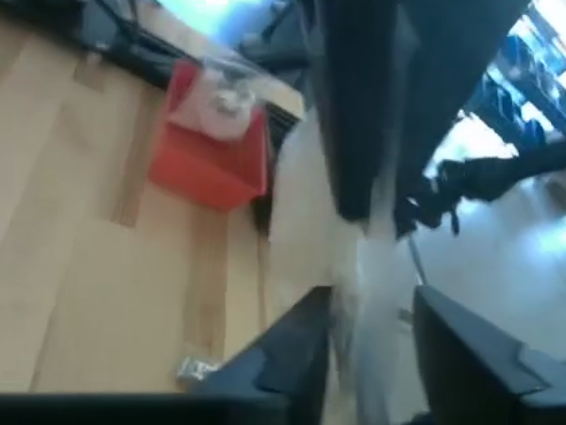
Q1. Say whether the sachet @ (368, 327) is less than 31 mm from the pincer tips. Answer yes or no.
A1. Yes

